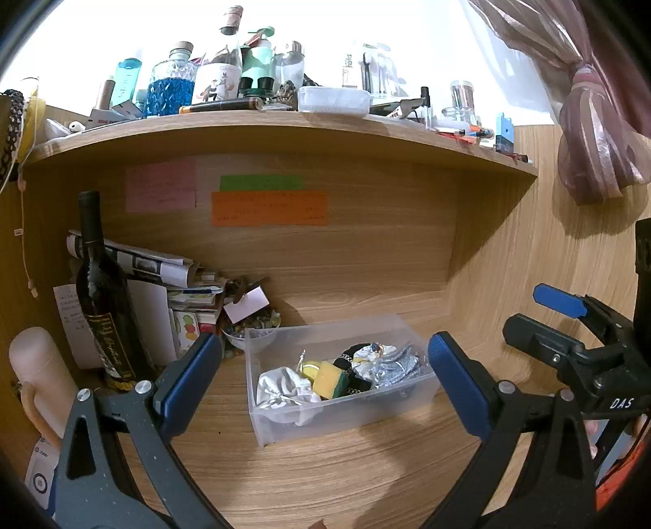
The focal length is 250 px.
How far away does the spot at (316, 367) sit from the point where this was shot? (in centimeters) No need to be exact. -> I'd say 32 centimeters.
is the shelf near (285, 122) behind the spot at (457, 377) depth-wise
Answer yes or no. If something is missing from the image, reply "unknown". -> Yes
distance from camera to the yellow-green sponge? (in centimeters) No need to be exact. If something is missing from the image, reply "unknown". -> I'd say 25 centimeters.
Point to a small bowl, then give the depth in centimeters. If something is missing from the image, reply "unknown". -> (252, 328), 35 centimeters
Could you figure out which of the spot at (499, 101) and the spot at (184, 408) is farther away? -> Farther: the spot at (499, 101)
